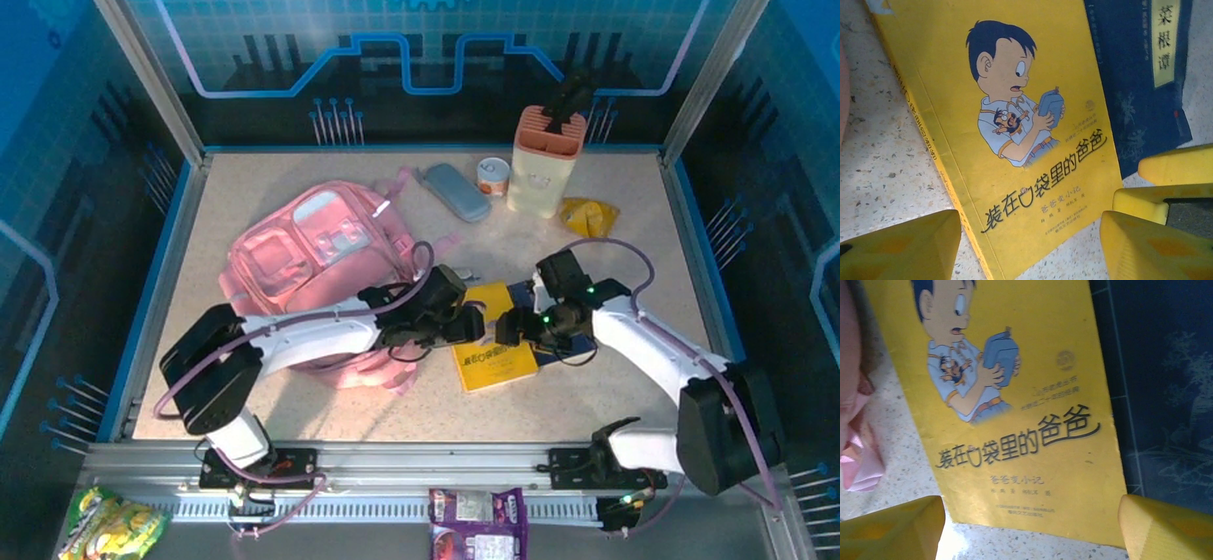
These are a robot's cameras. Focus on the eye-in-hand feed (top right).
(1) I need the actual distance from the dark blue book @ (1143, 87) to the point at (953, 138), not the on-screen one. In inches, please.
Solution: 7.8 in
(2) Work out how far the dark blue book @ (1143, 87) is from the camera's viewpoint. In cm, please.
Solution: 23.3 cm
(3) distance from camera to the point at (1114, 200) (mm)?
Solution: 133 mm
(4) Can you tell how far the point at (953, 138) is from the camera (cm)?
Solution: 14.1 cm
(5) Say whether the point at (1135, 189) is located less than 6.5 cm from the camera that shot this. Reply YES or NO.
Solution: NO
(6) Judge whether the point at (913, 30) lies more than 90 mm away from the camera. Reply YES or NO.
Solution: YES
